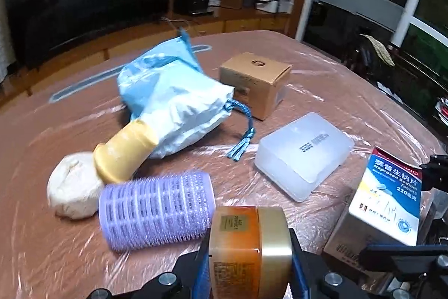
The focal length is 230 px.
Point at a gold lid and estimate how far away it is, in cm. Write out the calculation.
Location: (275, 253)
Endpoints: (261, 253), (292, 253)
Size in the image = 292 - 261 = 31 px
Actual size ≈ 1.4 cm
Distance from the camera = focal length × actual size / size in the image = 230 × 1.4 / 31 = 10.4 cm
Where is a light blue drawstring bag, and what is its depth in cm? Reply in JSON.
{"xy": [173, 102], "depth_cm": 15.8}
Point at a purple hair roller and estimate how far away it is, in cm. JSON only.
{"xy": [156, 208], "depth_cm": 11.9}
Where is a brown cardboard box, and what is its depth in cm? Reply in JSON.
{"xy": [255, 84], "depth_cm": 20.2}
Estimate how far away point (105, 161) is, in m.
0.126
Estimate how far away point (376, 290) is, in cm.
13.4
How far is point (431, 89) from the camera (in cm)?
152.3
